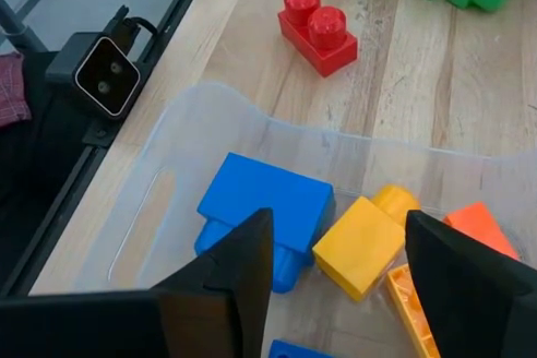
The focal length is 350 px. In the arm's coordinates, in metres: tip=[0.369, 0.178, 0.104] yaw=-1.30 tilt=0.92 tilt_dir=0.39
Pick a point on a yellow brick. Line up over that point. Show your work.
Yellow brick: at (369, 237)
Spot straight below the gripper: (352, 274)
Offset right in the image ≈ 0.009 m
Offset up in the image ≈ 0.017 m
Image right, in the arm's axes = (cos(yaw), sin(yaw)) = (cos(-1.30), sin(-1.30)) = (0.267, -0.964)
Image up, in the arm's axes = (-sin(yaw), cos(yaw)) = (0.964, 0.267)
Move = offset right × image right + offset up × image up = 0.009 × (0.267, -0.964) + 0.017 × (0.964, 0.267) = (0.019, -0.004) m
New position = tip + move = (0.369, 0.178) + (0.019, -0.004) = (0.388, 0.174) m
Distance to move = √(0.019² + (-0.004)²) = 0.019 m
Lined up before moving (within 0.02 m)? 0.019 < 0.02, so yes
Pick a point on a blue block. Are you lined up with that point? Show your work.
Blue block: at (263, 190)
Spot straight below the gripper: (352, 274)
Offset right in the image ≈ -0.044 m
Offset up in the image ≈ 0.044 m
Image right, in the arm's axes = (cos(yaw), sin(yaw)) = (cos(-1.30), sin(-1.30)) = (0.267, -0.964)
Image up, in the arm's axes = (-sin(yaw), cos(yaw)) = (0.964, 0.267)
Move = offset right × image right + offset up × image up = -0.044 × (0.267, -0.964) + 0.044 × (0.964, 0.267) = (0.031, 0.054) m
New position = tip + move = (0.369, 0.178) + (0.031, 0.054) = (0.400, 0.232) m
Distance to move = √(0.031² + 0.054²) = 0.062 m
Lined up (within 0.02 m)? 0.062 ≥ 0.02, so no
